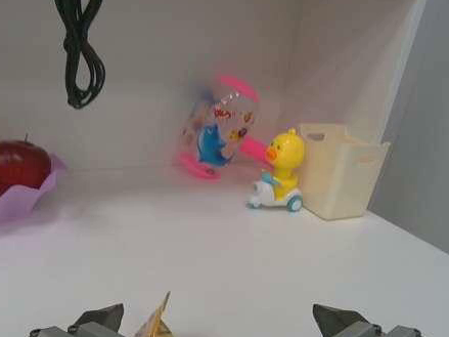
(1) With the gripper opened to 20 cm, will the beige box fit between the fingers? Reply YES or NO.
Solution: YES
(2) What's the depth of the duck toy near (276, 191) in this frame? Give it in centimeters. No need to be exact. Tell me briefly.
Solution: Roughly 62 cm.
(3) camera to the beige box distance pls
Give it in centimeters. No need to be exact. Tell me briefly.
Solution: Somewhere near 58 cm.
